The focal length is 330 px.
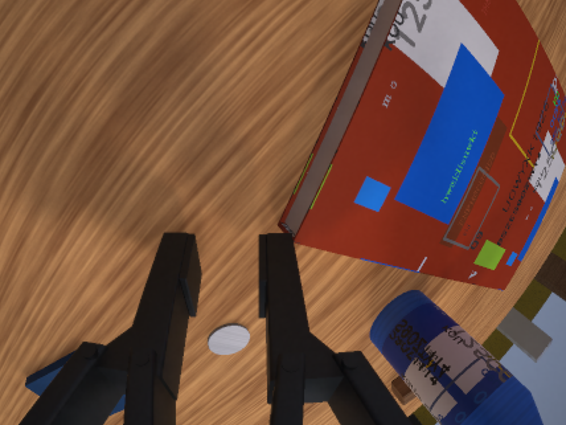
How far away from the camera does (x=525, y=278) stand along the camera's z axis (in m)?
0.30

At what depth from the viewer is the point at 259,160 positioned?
0.12 m

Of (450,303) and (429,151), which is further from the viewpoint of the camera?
(450,303)

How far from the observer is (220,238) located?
0.13 metres

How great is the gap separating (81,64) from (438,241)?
0.584 feet

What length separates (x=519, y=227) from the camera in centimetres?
20.4

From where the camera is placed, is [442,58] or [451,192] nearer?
[442,58]

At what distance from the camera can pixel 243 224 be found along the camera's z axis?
0.13m

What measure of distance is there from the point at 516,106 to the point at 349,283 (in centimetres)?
14.1

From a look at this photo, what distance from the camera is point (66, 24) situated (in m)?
0.07

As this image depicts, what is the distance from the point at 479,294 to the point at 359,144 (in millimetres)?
226

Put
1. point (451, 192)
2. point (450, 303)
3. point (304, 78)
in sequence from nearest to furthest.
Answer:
point (304, 78), point (451, 192), point (450, 303)

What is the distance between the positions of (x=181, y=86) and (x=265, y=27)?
3.6cm

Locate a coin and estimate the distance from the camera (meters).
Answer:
(228, 339), 0.151 meters

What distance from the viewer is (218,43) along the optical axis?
0.10 m

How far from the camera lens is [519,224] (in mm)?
203

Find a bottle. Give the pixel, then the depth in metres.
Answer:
[467, 391], 0.130 metres

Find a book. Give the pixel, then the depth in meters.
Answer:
(438,123), 0.128 meters

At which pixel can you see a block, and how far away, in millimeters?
[402, 391], 241 millimeters

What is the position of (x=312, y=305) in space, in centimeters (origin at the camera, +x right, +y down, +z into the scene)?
(1.6, 4.8, 16.6)

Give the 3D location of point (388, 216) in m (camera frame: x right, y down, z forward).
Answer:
(0.046, 0.002, 0.137)
